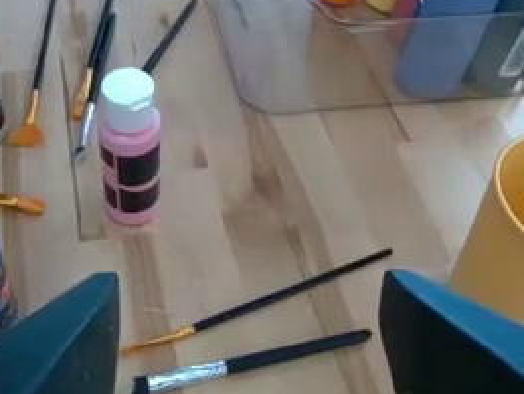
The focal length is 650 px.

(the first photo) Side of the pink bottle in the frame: left.
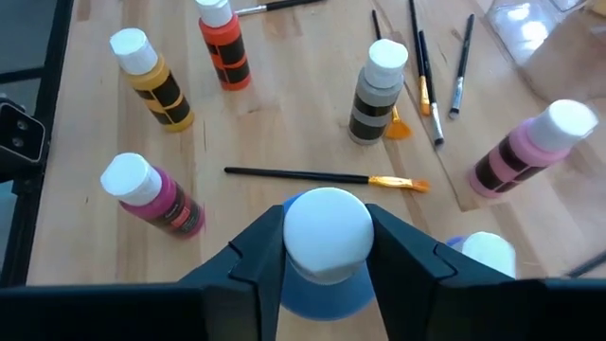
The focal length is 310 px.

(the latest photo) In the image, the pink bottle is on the right.
